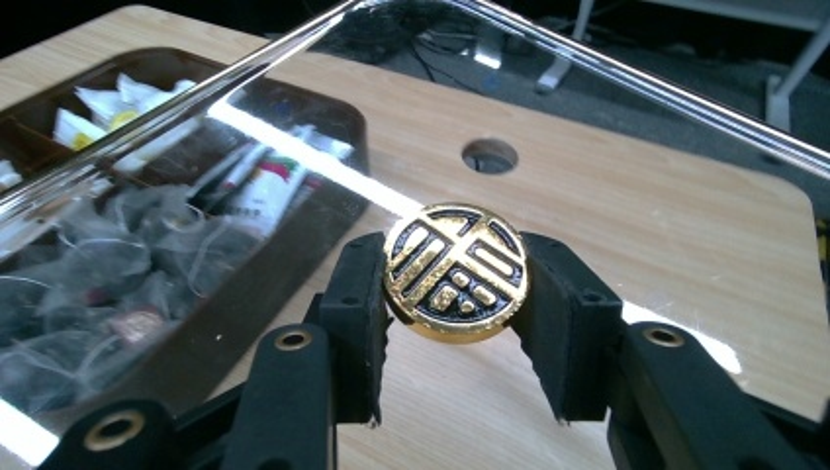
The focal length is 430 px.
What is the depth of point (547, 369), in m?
0.08
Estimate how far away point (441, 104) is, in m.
0.42
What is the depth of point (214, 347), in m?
0.23
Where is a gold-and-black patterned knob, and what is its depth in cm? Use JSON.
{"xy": [457, 281], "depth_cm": 9.1}
